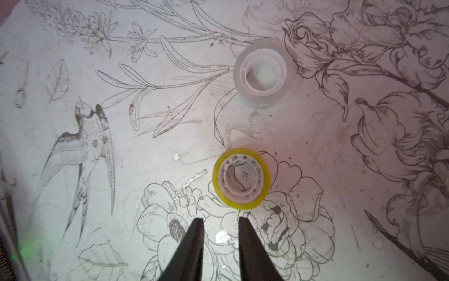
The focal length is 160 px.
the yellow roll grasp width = 1.8 inches
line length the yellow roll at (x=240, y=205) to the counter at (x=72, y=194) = 7.2 inches
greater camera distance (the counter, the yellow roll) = the counter
